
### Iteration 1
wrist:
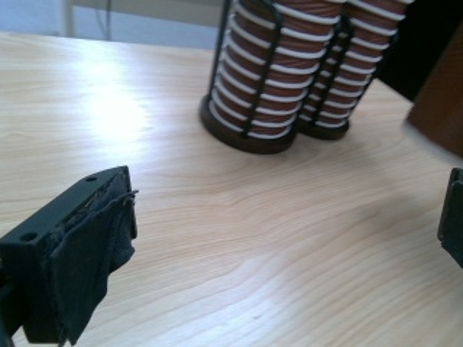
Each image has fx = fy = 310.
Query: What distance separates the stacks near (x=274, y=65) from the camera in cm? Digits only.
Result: 25.1

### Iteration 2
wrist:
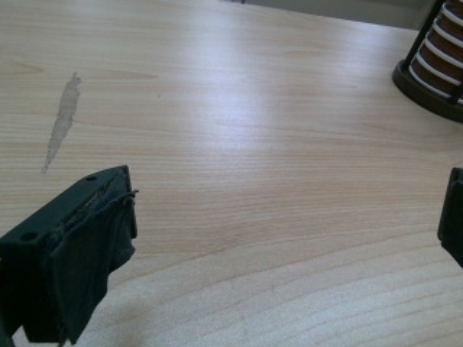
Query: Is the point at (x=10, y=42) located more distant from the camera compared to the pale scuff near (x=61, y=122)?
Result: Yes.
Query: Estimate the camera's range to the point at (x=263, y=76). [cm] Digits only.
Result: 26.3
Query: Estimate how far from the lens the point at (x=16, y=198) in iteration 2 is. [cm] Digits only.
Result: 14.2
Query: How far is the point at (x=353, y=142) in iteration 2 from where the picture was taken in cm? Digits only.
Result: 21.6
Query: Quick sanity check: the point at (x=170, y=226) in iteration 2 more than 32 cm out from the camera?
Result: No.
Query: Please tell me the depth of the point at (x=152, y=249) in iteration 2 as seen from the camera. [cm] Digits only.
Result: 13.4
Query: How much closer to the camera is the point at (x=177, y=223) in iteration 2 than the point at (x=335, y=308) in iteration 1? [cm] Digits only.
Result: 5.0
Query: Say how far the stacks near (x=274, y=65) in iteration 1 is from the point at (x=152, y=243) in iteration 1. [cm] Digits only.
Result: 16.4
